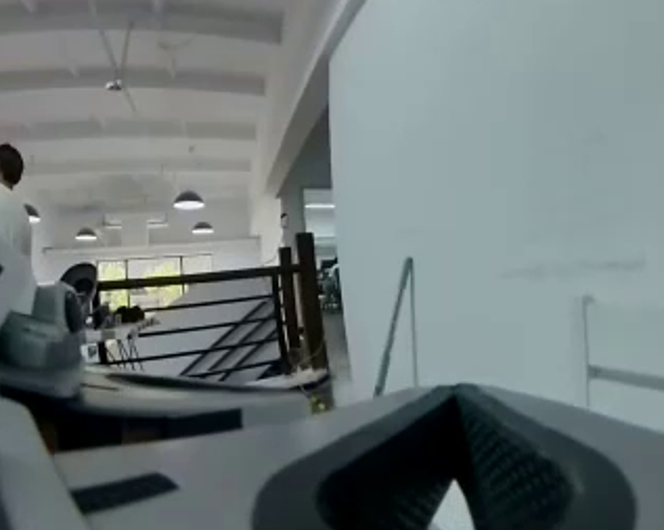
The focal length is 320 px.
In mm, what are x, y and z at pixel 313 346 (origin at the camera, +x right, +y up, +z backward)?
(-178, -703, -2868)

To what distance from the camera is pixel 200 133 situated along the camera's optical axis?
17.872 ft

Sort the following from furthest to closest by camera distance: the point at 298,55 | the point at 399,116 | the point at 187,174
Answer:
the point at 187,174
the point at 298,55
the point at 399,116

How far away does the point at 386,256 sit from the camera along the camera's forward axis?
109.7cm

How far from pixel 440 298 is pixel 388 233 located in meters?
0.35

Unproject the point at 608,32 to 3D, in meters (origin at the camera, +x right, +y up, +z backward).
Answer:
(0.384, 0.355, -0.270)

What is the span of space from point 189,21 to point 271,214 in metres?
3.00

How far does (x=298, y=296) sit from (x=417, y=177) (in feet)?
7.36

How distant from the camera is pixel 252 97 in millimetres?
4612

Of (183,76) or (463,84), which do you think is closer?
(463,84)

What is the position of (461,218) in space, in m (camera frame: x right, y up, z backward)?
(0.293, 0.104, -0.682)

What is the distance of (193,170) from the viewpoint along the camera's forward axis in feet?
20.73

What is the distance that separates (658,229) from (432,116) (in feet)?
2.09

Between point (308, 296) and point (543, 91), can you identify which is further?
point (308, 296)

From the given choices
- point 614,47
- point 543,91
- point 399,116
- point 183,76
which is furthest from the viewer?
point 183,76

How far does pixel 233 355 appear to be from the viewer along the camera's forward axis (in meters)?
3.31

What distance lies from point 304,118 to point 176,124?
4.00m

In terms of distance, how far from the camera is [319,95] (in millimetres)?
2082

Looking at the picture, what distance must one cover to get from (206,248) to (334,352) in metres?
4.34

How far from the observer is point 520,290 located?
1.725 feet

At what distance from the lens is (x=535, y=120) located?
1.449ft

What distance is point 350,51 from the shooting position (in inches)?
53.45

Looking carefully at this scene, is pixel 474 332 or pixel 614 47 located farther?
pixel 474 332
